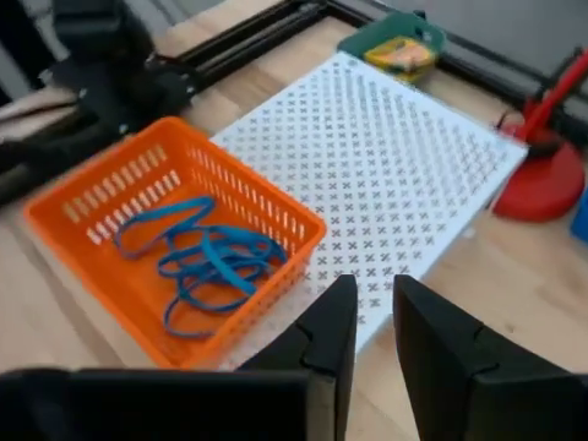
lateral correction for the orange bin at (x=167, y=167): Left by 13.8 cm.
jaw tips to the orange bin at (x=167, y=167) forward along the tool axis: 19.7 cm.
